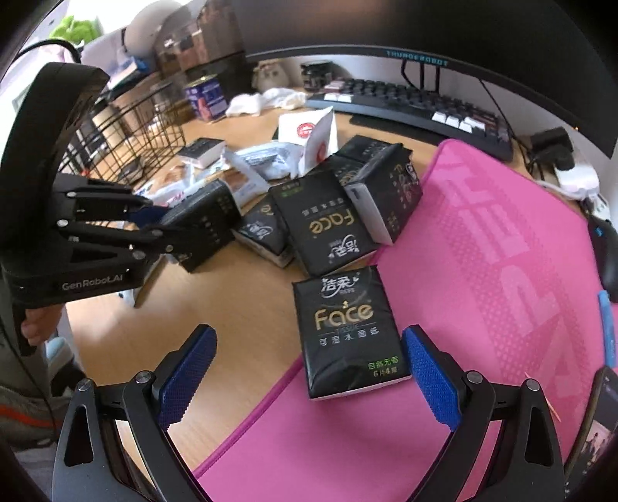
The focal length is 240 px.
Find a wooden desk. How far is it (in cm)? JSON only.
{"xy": [127, 331], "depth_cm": 15.2}
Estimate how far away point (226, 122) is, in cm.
35.8
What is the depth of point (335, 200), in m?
0.14
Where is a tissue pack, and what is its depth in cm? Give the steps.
Position in the image: (350, 331)
Edge pixels: (300, 342), (395, 322)
Apparent span = sqrt((395 - 300)**2 + (342 - 322)**2) = 97 px
Actual span ~ 4.6 cm
Depth = focal length * actual span / apparent span = 240 * 4.6 / 97 = 11.4 cm
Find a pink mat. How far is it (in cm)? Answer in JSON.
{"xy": [483, 270], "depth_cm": 13.5}
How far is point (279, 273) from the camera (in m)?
0.16
